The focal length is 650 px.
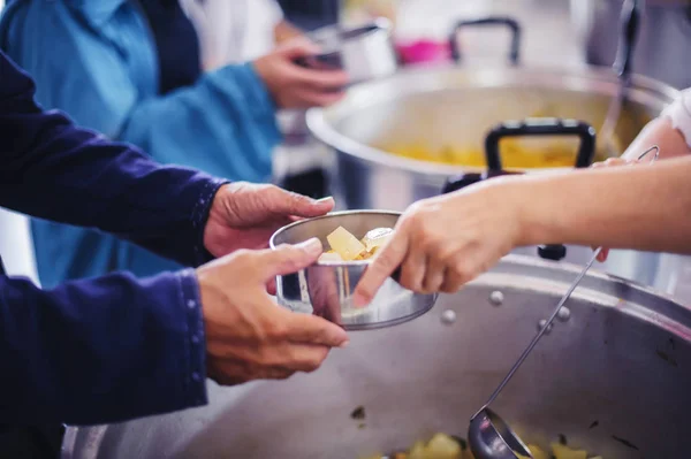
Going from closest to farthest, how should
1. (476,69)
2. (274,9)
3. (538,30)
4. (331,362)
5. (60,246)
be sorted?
(331,362) → (60,246) → (476,69) → (274,9) → (538,30)

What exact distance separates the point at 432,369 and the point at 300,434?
21 centimetres

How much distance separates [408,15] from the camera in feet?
16.6

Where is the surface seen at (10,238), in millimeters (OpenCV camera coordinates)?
(-710, 20, 1370)

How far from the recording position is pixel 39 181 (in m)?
0.83

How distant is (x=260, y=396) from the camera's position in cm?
86

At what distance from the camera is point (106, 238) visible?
122 cm

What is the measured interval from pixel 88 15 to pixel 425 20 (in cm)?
412

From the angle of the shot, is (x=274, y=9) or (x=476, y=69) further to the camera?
(x=274, y=9)

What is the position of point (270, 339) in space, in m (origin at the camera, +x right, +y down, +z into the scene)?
(-0.06, 0.09, 0.55)

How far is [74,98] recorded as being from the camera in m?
1.14

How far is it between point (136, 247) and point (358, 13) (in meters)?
2.44

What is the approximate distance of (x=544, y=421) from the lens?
2.89ft

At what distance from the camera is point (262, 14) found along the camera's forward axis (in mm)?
1824

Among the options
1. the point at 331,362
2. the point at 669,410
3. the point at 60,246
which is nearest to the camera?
the point at 669,410

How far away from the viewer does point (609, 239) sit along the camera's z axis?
577mm

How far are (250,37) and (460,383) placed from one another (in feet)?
3.97

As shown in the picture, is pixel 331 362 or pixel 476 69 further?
pixel 476 69

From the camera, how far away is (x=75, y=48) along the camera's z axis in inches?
44.0

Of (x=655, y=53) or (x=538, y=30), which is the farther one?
(x=538, y=30)

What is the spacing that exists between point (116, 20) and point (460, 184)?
764 mm

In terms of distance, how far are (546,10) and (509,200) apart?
5.86m

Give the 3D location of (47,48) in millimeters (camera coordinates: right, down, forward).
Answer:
(-519, -315, 1127)
